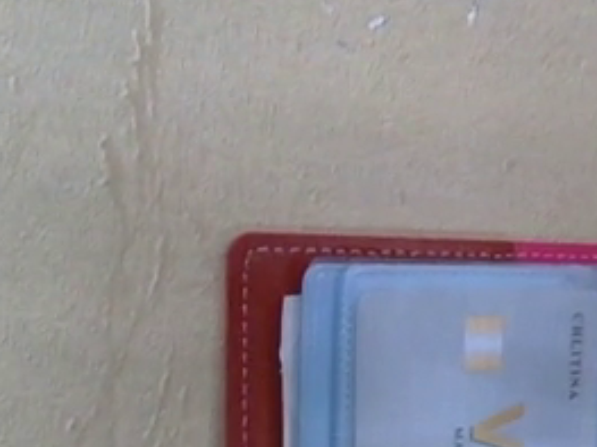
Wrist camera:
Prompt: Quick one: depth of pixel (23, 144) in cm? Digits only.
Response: 17.5

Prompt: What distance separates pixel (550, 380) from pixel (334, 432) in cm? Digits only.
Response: 4.7

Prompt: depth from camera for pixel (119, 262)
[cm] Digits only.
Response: 18.0

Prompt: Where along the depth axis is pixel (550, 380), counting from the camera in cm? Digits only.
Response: 19.3

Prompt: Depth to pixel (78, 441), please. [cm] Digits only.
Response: 17.8

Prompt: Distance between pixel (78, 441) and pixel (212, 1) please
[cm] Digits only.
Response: 8.1

